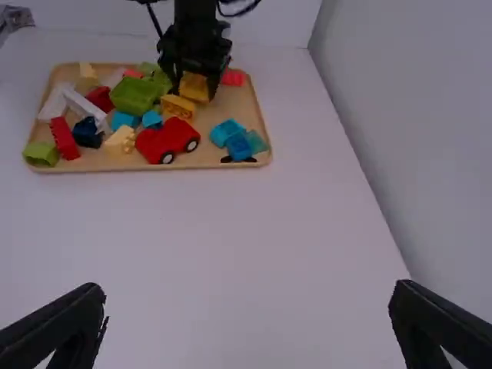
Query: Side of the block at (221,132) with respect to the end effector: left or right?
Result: It's left for the block at (221,132).
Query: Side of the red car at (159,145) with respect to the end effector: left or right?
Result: It's left for the red car at (159,145).
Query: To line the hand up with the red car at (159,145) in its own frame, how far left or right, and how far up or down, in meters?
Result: You'd move 0.136 metres to the left and 0.070 metres down.
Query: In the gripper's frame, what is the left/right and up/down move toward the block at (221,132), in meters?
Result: In the gripper frame, pointing the fingers straight at the block at (221,132) calls for a shift of 0.046 metres to the left and 0.065 metres down.
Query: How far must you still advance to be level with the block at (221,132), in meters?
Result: Estimated 0.428 metres.
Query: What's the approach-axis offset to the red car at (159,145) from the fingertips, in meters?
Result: About 0.372 metres.
